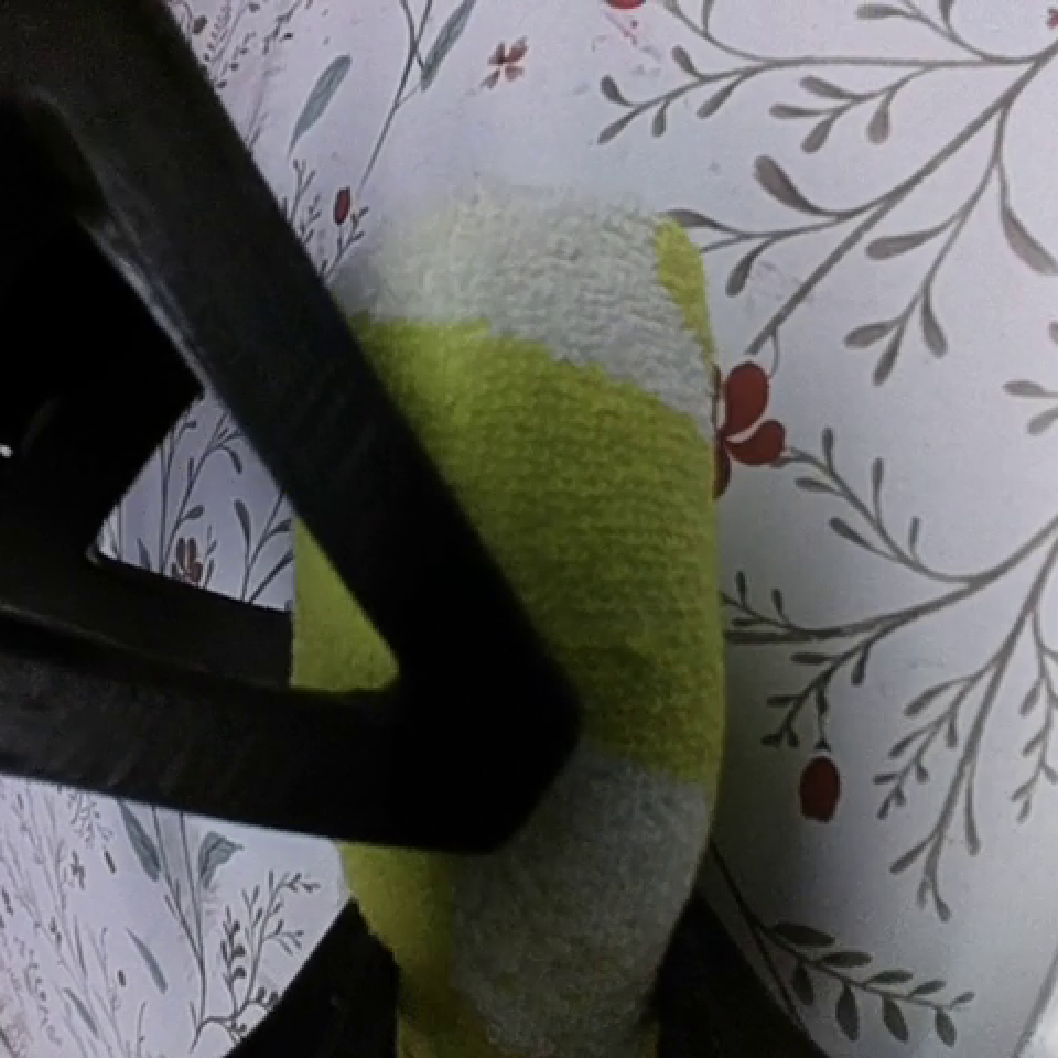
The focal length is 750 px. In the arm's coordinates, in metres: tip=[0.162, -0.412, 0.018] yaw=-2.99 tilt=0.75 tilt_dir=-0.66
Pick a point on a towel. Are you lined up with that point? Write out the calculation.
Towel: pixel (534, 320)
Spot straight below the gripper: (579, 865)
Gap right in the image ≈ 0.018 m, ignoring height (the point only appears left of the landing spot because of the viewpoint)
Gap up in the image ≈ 0.068 m
Image right, in the arm's axes = (cos(yaw), sin(yaw)) = (cos(-2.99), sin(-2.99)) = (-0.989, -0.151)
Image up, in the arm's axes = (-sin(yaw), cos(yaw)) = (0.151, -0.989)
Move = gap right × image right + gap up × image up = 0.018 × (-0.989, -0.151) + 0.068 × (0.151, -0.989) = (-0.008, -0.070) m
Target = tip + move = (0.162, -0.412) + (-0.008, -0.070) = (0.154, -0.482) m
Length of the move = √((-0.008)² + (-0.070)²) = 0.070 m
Lined up (within 0.02 m)? 0.070 ≥ 0.02, so no
